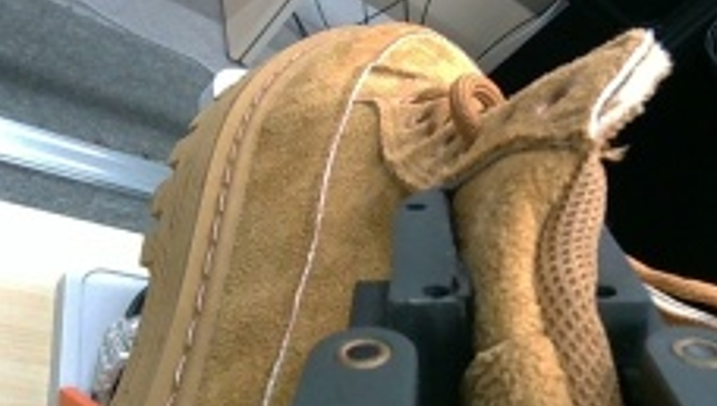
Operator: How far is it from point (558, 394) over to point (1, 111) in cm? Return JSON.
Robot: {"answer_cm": 136.7}
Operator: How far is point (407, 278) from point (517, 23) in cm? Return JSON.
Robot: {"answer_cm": 179.2}
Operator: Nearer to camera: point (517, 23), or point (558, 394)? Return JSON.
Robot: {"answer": "point (558, 394)"}
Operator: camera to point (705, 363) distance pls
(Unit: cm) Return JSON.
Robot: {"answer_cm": 6.4}
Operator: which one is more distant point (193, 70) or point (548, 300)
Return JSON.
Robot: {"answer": "point (193, 70)"}
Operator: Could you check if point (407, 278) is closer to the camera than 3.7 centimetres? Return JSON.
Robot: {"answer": false}
